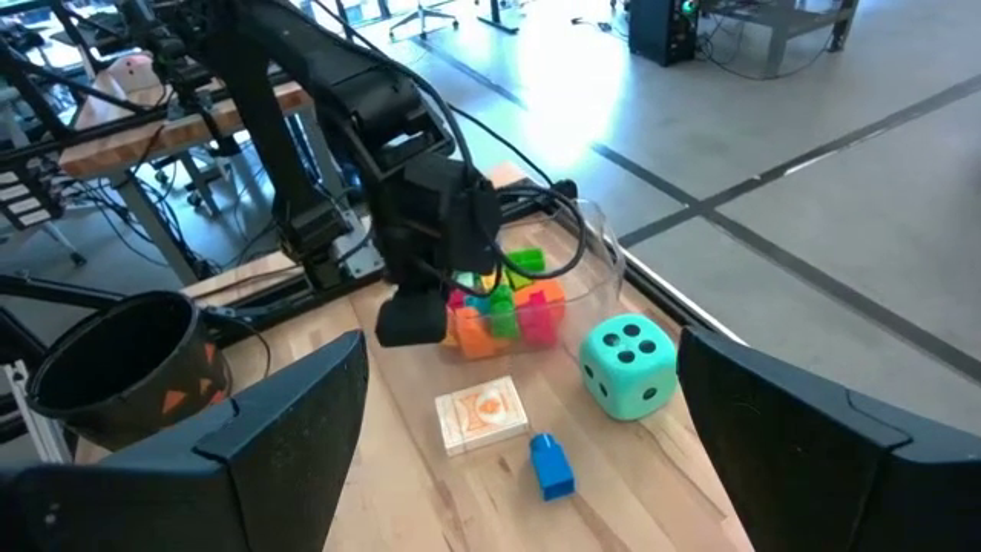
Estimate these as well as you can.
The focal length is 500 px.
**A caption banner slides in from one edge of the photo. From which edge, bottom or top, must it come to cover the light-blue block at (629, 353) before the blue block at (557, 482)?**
top

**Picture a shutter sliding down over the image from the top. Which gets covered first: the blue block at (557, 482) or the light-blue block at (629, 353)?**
the light-blue block

